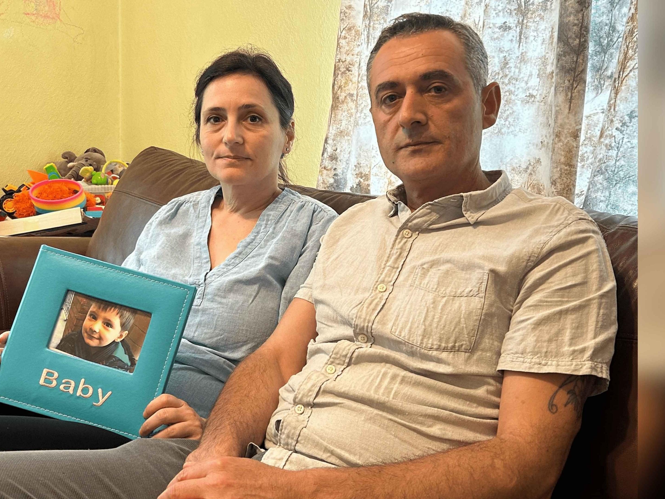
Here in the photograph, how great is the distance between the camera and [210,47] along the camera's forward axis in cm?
307

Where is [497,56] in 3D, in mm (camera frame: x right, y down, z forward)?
(478, -560, 2028)

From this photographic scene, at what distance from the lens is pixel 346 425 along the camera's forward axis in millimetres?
1023

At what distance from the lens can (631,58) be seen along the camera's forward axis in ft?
5.77

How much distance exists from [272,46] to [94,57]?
1.14m

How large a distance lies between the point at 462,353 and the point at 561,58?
123 centimetres

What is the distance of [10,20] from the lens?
10.2ft

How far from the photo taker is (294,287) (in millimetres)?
1388

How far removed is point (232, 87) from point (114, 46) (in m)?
2.27

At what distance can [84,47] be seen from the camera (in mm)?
3390

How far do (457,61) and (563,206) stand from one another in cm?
33

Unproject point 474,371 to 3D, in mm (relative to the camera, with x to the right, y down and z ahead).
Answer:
(203, 174, 1004)

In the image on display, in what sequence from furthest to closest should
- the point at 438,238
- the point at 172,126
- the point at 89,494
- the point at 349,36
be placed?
1. the point at 172,126
2. the point at 349,36
3. the point at 438,238
4. the point at 89,494

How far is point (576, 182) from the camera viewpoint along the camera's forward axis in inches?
77.3

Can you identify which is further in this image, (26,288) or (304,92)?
(304,92)

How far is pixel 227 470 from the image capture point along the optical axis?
901mm

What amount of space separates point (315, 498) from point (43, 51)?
118 inches

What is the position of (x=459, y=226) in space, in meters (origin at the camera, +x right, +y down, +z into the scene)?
(0.21, -0.04, 1.13)

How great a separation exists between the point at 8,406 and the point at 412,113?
94cm

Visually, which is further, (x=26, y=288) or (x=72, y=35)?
(x=72, y=35)

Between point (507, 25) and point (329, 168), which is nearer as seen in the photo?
point (507, 25)

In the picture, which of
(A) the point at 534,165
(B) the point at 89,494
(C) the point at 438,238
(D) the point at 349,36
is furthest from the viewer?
(D) the point at 349,36

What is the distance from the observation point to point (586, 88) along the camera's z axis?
6.38ft
